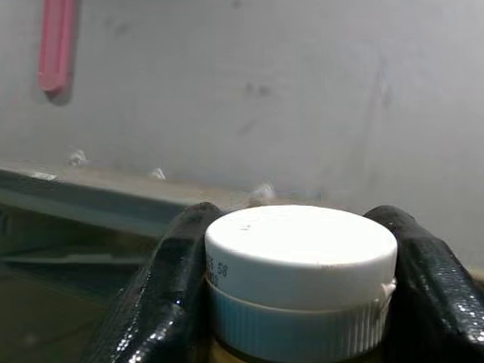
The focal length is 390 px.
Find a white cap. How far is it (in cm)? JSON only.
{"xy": [301, 274], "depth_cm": 6.0}
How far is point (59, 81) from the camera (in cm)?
86.3
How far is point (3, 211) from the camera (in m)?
0.512
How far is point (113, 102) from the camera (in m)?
0.843
